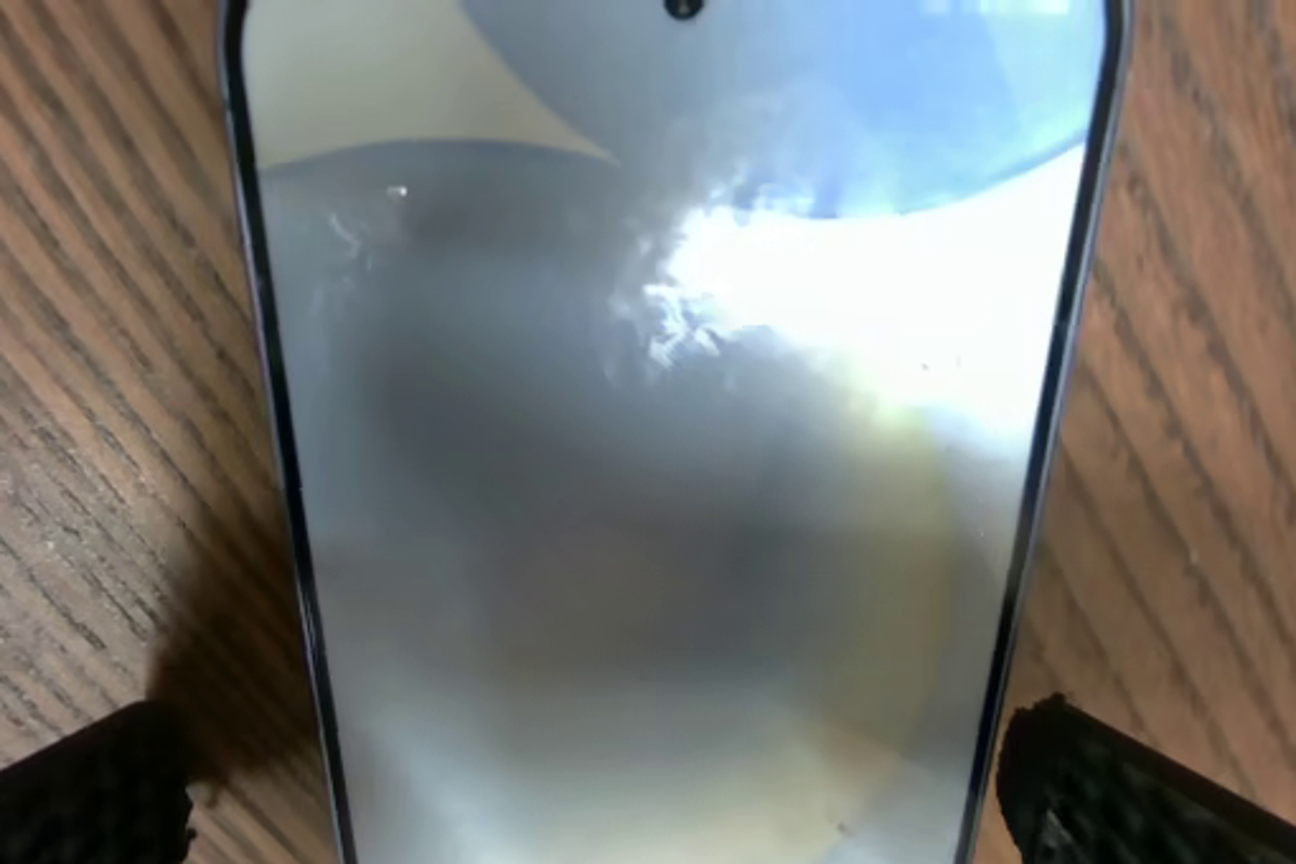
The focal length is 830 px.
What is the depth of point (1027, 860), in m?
0.086
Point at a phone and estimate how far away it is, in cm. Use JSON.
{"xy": [672, 237], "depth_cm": 7.9}
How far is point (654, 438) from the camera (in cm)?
8.6
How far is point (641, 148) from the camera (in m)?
0.076
